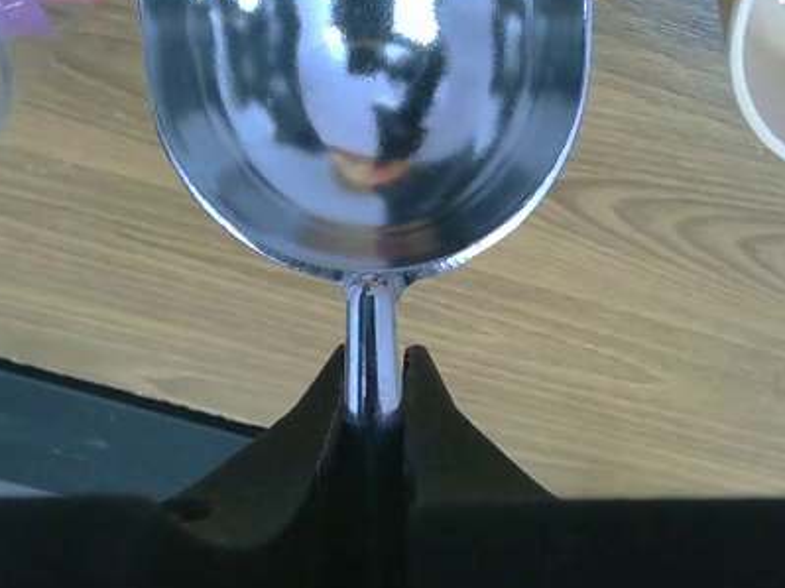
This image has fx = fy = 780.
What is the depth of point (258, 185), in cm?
10.4
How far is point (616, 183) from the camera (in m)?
0.220
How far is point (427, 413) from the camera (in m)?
0.105
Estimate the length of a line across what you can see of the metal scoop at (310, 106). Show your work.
True size ≈ 5.8 cm
Opposite edges: (154, 106), (581, 106)
Apparent size = 581 − 154 = 427 px
